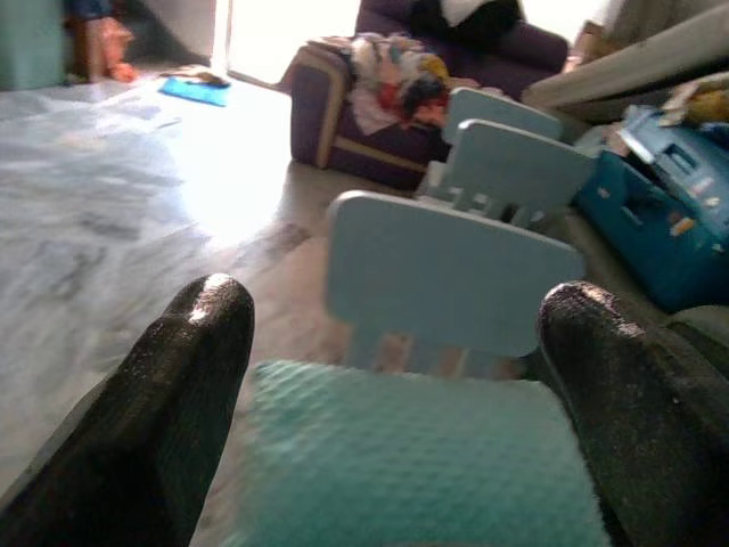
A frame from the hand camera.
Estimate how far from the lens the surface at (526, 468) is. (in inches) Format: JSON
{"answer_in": 21.4}
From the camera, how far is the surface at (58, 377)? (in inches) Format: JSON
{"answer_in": 38.1}
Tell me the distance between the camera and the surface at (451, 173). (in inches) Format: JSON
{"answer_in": 47.6}
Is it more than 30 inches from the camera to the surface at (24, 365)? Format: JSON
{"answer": true}
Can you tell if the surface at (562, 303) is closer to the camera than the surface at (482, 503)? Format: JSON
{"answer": true}
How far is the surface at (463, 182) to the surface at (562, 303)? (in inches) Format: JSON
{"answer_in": 46.1}
